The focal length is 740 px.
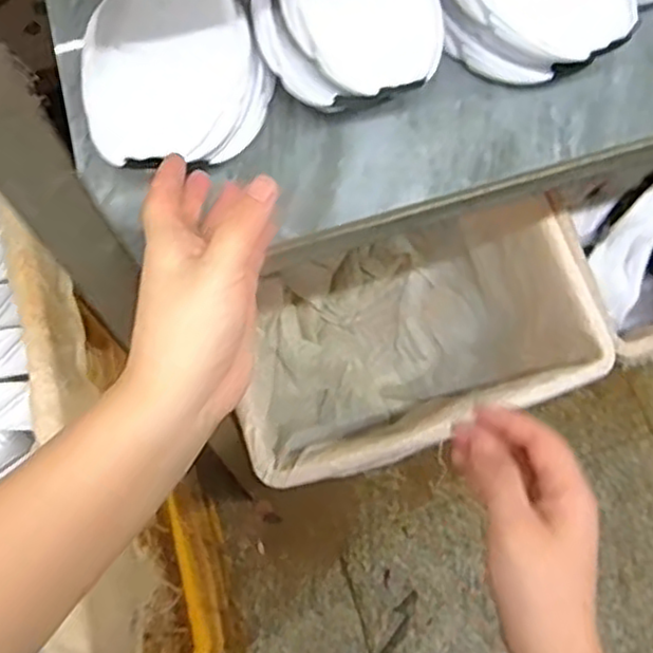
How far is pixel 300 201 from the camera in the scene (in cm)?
50.0

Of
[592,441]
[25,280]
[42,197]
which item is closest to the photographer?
[42,197]

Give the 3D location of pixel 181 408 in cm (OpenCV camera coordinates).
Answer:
(-6.3, 3.4, 33.4)

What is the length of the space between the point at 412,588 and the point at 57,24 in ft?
3.475

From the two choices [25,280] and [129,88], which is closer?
[129,88]

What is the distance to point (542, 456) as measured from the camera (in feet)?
1.308

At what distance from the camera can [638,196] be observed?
104.8cm

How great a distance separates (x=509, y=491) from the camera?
0.379 meters

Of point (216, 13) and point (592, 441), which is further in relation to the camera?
point (592, 441)

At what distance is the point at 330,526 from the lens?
1.339 metres

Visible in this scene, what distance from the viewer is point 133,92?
0.476 meters

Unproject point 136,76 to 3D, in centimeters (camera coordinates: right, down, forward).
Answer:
(-12.7, -16.8, 48.0)

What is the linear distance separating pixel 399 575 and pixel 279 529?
0.717 feet

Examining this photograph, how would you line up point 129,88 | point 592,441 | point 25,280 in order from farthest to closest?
point 592,441
point 25,280
point 129,88

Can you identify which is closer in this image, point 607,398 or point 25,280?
point 25,280

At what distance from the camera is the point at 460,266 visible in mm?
1314

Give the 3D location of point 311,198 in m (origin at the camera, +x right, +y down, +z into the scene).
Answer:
(-0.010, -0.090, 0.500)

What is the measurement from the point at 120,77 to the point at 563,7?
0.988 ft

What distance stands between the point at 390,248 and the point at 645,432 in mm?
588

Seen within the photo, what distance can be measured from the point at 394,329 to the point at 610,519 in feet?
1.675

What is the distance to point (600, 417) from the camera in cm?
136.0

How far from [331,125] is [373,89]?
0.234 ft

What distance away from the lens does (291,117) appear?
517 millimetres
